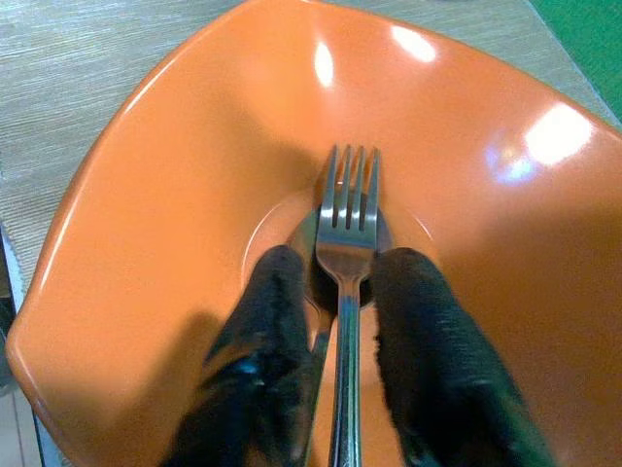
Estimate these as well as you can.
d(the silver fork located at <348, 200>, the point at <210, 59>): 69 mm
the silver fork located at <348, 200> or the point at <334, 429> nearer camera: The point at <334, 429>
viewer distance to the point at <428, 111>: 149 mm
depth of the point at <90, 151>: 114 mm
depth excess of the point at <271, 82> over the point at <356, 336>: 29 mm
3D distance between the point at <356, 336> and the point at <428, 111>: 90 mm
